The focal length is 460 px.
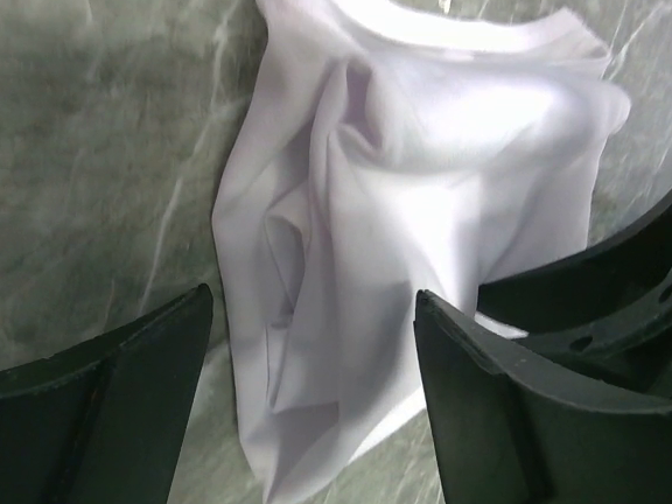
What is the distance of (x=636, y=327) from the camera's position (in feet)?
0.46

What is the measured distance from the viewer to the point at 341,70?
0.413 feet

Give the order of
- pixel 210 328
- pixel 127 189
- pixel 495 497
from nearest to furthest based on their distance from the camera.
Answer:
pixel 495 497 → pixel 127 189 → pixel 210 328

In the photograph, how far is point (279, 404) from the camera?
182mm

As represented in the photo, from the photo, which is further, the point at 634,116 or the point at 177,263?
the point at 634,116

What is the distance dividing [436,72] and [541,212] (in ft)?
0.45

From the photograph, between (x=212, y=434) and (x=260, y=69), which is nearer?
(x=260, y=69)

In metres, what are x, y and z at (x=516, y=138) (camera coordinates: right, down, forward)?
(0.071, -0.045, 0.181)

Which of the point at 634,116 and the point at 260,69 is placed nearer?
the point at 260,69

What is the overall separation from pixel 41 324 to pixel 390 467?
216 millimetres

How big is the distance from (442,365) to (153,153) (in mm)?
97

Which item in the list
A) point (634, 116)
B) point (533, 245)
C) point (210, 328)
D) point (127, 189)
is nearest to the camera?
point (127, 189)

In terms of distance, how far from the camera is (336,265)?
142mm

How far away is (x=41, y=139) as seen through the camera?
0.11 meters

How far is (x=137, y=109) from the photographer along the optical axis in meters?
0.12

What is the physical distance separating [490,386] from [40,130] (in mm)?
116

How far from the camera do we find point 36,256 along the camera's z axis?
0.12 meters

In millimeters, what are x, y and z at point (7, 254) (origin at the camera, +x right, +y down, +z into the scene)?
(-81, 1, 110)

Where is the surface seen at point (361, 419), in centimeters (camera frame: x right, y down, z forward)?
(0.9, 5.7, 15.7)

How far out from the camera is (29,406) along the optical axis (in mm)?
62

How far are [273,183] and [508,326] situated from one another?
0.16 meters

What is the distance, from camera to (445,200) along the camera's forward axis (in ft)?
0.60

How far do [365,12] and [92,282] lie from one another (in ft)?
0.42
